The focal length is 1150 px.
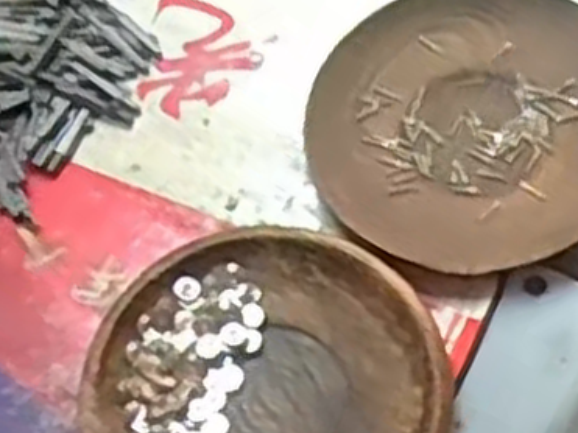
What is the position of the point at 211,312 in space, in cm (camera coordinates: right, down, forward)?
(-2.5, 3.1, 37.9)

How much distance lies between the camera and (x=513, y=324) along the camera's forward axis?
36.6cm

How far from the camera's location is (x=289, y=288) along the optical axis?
0.383 metres

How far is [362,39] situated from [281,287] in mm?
102

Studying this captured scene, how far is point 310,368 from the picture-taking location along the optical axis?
37.0 cm

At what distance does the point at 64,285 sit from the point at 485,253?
14.4 centimetres

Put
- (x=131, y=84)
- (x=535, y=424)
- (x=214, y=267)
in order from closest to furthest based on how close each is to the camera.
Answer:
(x=535, y=424), (x=214, y=267), (x=131, y=84)

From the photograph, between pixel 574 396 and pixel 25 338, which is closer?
pixel 574 396

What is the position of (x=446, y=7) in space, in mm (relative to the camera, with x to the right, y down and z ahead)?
(58, -77, 427)

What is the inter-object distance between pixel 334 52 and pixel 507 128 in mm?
69

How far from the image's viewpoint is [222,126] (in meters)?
0.427

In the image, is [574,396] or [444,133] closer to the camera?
[574,396]

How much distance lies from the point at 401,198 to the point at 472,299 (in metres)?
0.045

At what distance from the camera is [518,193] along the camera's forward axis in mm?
390

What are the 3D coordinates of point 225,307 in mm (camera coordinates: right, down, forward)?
(-21, 30, 380)

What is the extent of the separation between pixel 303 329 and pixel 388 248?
0.039 metres

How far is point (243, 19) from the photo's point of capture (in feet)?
1.485

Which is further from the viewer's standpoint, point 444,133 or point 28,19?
point 28,19

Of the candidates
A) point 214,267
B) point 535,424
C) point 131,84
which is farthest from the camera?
point 131,84

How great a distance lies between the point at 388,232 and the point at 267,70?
8.8 centimetres

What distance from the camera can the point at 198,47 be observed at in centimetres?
44.7

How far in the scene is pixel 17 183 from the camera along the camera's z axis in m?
0.423

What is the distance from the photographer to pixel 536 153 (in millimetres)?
397
